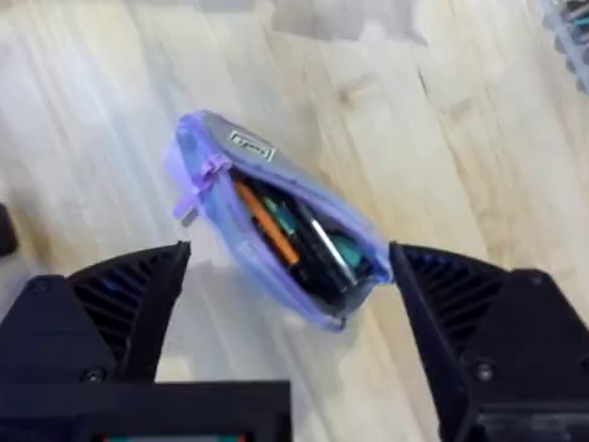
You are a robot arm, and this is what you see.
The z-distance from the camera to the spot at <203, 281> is 16.3 in.
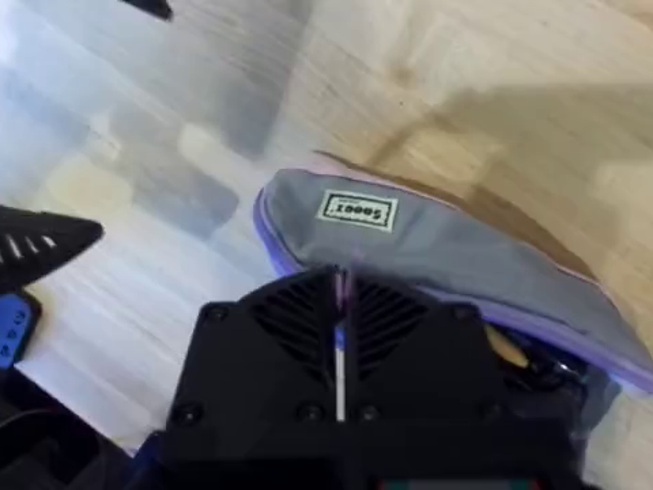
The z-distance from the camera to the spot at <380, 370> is 4.9 in.
